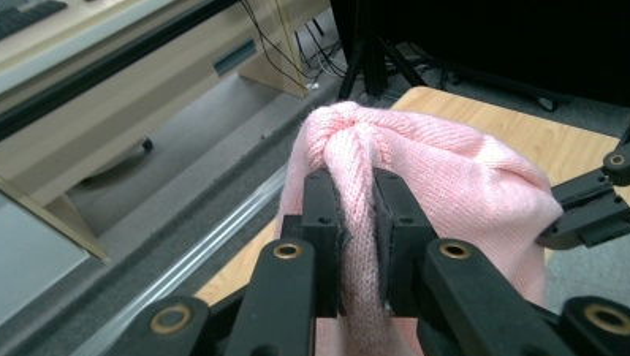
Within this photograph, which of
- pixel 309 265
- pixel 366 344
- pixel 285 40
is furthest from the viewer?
pixel 285 40

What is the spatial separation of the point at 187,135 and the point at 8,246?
867mm

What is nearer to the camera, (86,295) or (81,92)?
(81,92)

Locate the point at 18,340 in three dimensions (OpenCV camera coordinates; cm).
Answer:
(-102.5, 56.3, 118.1)

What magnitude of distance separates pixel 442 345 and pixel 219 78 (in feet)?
4.809

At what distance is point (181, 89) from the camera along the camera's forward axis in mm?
1307

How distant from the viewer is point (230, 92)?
6.358ft

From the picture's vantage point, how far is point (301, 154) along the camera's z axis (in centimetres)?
12.1

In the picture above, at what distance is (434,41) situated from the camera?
57.50 inches

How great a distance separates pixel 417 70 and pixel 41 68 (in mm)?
1462

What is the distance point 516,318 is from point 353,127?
0.083 m

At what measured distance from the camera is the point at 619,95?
1110 mm

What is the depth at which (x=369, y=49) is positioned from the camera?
1416 millimetres

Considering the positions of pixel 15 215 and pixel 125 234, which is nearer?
pixel 15 215

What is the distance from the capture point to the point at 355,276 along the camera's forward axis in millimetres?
85

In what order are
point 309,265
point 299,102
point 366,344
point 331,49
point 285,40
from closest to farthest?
1. point 309,265
2. point 366,344
3. point 285,40
4. point 299,102
5. point 331,49

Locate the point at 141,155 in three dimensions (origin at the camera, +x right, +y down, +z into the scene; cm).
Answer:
(-87.7, -11.2, 173.0)

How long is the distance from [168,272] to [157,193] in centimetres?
43.5

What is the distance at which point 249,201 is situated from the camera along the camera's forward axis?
1.351m

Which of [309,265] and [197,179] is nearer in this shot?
[309,265]

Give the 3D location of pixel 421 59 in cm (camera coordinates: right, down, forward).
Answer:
(50.3, -56.0, 161.3)

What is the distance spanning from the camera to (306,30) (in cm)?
211.0

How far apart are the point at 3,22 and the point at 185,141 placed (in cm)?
77.6
